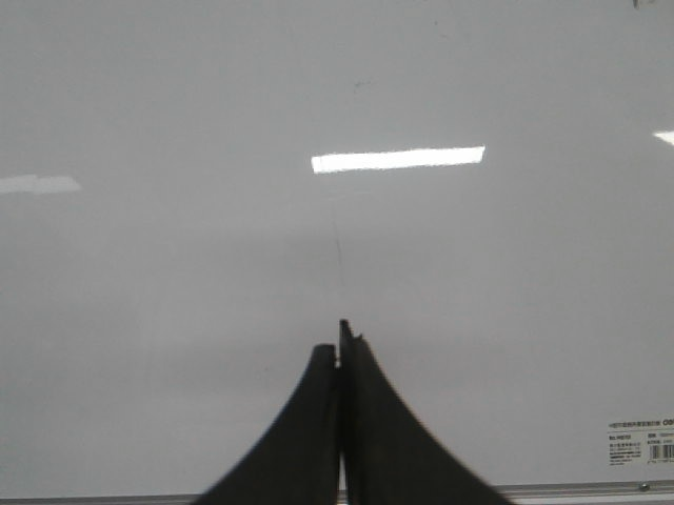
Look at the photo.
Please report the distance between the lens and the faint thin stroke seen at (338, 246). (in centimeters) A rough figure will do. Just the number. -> 31
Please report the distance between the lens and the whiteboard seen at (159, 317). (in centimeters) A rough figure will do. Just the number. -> 32
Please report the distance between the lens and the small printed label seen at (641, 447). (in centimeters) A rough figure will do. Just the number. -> 32
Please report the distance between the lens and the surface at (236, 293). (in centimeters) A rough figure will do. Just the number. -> 32
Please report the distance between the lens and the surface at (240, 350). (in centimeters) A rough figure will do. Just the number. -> 32
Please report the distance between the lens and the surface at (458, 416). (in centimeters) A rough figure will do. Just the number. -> 33
